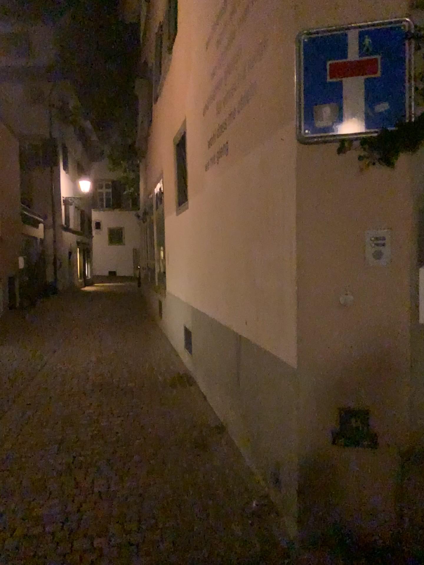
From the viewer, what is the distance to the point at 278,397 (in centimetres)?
311

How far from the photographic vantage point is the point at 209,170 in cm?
430

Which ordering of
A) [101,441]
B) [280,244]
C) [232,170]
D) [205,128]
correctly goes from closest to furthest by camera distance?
[280,244], [232,170], [101,441], [205,128]

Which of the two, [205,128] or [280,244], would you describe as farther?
[205,128]

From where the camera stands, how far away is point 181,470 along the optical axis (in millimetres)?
3361

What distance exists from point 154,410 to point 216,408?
0.65m

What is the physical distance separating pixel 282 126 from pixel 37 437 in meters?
3.29

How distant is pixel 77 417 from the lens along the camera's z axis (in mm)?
4594

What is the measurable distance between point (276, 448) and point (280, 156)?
1.90 metres

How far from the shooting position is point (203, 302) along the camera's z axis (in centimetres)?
475

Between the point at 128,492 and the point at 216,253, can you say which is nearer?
the point at 128,492

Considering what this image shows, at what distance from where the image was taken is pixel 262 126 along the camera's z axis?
303cm

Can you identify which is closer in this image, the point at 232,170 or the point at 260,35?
the point at 260,35

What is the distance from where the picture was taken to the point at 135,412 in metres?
4.57

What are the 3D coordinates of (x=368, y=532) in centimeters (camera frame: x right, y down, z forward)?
(80, 129, 237)

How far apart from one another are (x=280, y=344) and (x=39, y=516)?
181 centimetres

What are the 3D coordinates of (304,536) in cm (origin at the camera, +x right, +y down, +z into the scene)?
(49, 136, 245)

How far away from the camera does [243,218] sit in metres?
3.37

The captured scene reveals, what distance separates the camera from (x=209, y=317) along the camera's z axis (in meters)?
4.49

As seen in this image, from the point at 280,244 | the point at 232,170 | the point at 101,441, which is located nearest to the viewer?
the point at 280,244

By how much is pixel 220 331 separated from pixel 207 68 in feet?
7.80

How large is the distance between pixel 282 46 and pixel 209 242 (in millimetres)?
1956

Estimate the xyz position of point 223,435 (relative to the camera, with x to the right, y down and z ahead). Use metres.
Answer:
(0.10, 1.33, 3.95)
